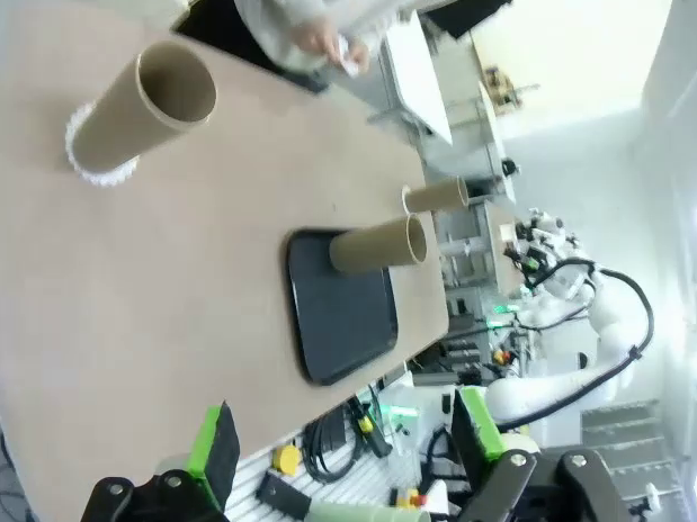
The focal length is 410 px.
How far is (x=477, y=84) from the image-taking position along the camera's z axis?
3.960m

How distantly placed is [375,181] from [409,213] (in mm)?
197

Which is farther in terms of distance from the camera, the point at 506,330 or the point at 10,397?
the point at 506,330

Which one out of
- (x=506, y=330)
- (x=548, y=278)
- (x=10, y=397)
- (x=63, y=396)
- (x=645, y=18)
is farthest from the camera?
(x=645, y=18)

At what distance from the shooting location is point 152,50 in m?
0.281

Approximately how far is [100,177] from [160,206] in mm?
84

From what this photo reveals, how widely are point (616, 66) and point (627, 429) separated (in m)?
4.646

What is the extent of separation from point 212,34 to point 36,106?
1.823 ft

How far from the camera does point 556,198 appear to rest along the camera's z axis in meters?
5.124

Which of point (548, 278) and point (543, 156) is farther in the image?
point (543, 156)

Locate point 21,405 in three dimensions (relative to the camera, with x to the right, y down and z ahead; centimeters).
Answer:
(-28.9, 12.7, 26.2)

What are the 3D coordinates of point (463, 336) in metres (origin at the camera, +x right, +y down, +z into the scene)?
(0.759, 0.501, 2.599)

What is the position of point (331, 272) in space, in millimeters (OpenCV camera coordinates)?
(-30, 21, 721)

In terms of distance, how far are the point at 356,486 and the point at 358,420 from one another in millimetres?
181

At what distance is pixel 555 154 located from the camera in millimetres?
4496

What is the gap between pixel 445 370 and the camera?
2722mm

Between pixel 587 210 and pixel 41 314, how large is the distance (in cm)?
590.8

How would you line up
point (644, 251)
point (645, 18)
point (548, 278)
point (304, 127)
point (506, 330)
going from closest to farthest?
point (304, 127) → point (548, 278) → point (506, 330) → point (645, 18) → point (644, 251)

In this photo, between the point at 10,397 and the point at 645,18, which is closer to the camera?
the point at 10,397

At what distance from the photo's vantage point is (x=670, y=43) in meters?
2.457

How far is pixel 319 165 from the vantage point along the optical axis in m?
0.744

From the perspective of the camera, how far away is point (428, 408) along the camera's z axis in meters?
1.070

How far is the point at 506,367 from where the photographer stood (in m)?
2.630
